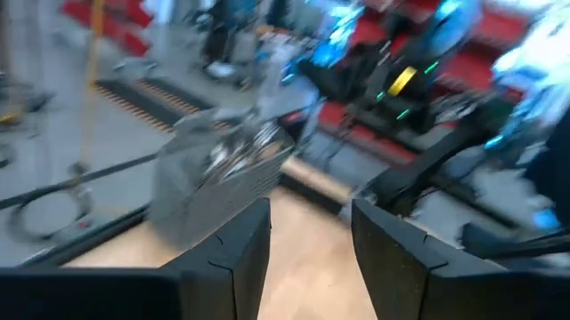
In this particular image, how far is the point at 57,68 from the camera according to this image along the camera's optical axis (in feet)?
9.566

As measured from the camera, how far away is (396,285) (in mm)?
74

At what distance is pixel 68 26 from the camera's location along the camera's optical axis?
12.037ft

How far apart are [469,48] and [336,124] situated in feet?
3.679

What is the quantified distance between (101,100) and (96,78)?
0.572 metres

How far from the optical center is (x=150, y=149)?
2217mm

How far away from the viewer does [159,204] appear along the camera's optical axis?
1.489 ft

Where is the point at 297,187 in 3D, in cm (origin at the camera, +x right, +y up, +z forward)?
(2.5, -6.3, 76.0)

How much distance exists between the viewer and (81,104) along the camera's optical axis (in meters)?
2.472

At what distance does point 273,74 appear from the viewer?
3217 mm

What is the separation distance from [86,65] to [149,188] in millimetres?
2333

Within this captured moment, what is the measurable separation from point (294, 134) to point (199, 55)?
325.2cm

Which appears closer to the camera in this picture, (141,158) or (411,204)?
(411,204)

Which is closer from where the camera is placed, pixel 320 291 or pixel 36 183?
pixel 320 291

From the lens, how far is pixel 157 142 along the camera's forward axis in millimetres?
2339

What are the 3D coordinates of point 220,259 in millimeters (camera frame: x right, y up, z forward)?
(-14, -21, 62)

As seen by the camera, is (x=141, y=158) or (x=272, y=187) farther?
(x=141, y=158)

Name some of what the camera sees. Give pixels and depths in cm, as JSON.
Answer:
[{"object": "silverware", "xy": [240, 156], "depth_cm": 51.6}, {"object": "caddy", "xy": [214, 181], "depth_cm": 45.1}]
